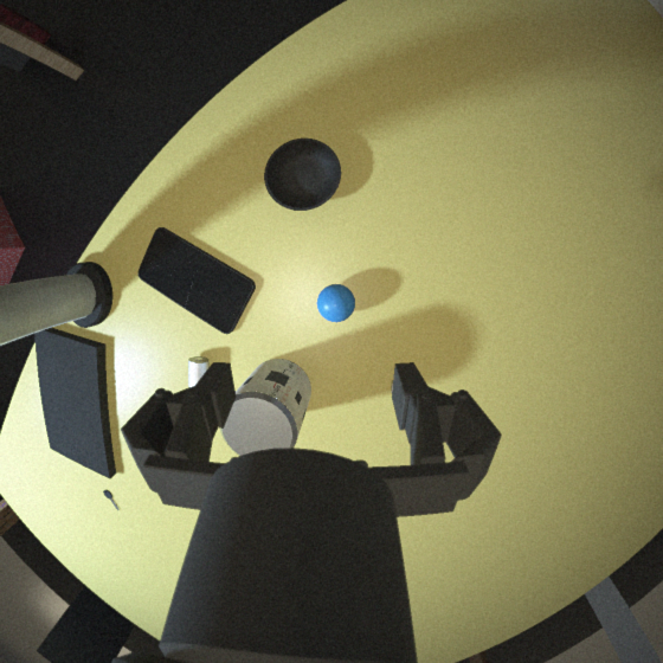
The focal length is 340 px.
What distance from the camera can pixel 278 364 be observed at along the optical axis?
1.189ft

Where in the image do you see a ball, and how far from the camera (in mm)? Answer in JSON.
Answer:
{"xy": [335, 303], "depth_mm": 329}

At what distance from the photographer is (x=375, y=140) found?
0.329 m

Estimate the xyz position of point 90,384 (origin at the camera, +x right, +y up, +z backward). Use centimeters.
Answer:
(-34.3, -7.5, -39.4)

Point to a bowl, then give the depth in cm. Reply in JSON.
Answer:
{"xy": [302, 174], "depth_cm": 33.8}

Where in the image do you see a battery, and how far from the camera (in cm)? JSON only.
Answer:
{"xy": [197, 368], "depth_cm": 36.9}

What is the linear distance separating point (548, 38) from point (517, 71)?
0.339 feet

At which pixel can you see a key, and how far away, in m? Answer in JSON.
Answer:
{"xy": [110, 497], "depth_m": 0.461}

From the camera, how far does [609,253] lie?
33.1 cm

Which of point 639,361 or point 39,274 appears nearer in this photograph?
point 639,361

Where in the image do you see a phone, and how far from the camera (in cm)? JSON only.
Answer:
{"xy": [195, 279], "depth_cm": 36.5}

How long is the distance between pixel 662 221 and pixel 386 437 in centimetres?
52.1

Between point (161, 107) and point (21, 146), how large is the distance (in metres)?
1.069

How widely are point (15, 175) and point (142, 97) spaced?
99.2 cm

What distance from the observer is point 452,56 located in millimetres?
296

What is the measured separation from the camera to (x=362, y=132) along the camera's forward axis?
32.7 cm

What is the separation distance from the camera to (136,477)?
1.464 feet

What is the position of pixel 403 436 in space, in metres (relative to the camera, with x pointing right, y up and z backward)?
(0.088, -0.129, -0.397)

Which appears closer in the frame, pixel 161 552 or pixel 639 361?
pixel 639 361

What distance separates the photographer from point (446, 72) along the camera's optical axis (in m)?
0.303

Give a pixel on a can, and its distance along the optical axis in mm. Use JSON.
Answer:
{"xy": [268, 409], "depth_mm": 281}

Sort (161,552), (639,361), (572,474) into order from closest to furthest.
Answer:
1. (639,361)
2. (572,474)
3. (161,552)

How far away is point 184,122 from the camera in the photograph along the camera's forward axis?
1122 mm
